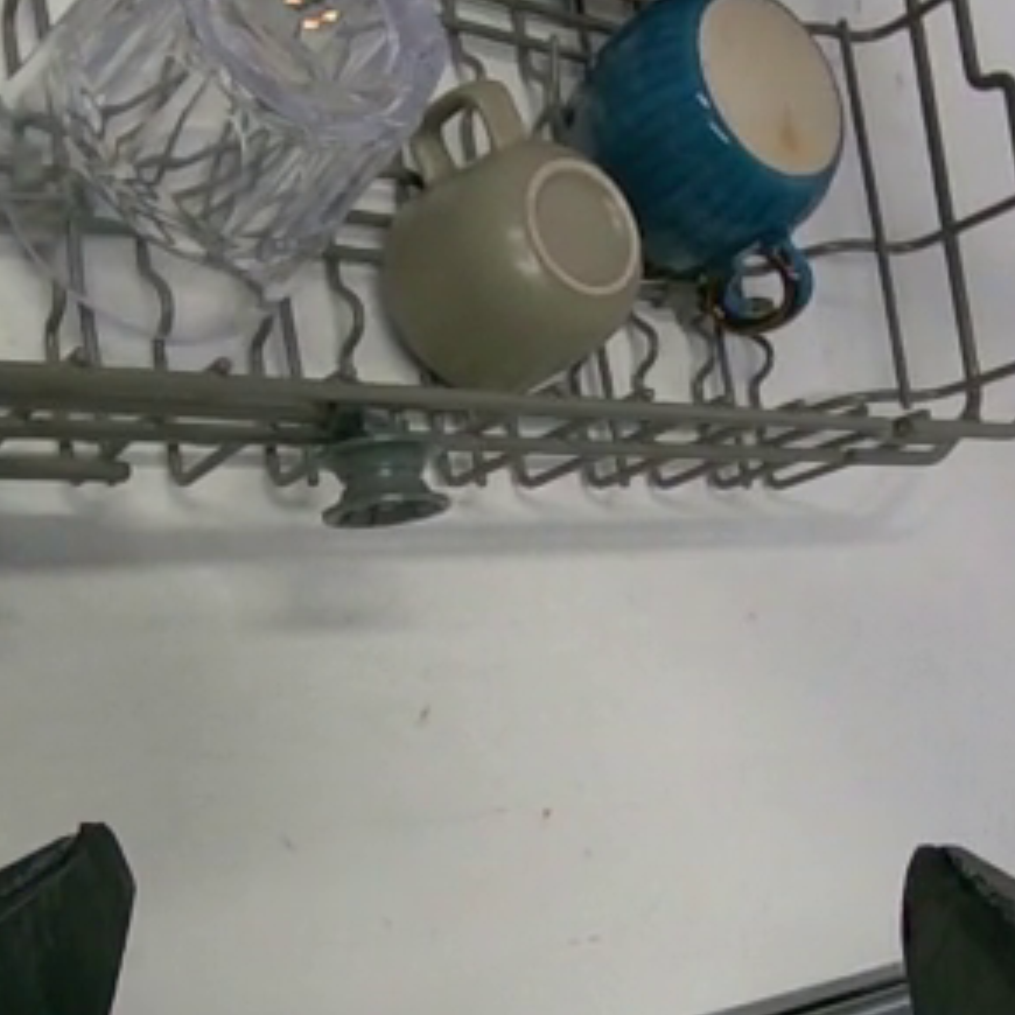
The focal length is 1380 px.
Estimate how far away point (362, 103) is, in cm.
29.9
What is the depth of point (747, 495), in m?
0.507
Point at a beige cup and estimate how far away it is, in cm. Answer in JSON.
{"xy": [512, 257], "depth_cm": 37.2}
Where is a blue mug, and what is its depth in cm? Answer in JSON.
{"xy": [705, 103], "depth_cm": 41.0}
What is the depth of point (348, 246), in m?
0.407
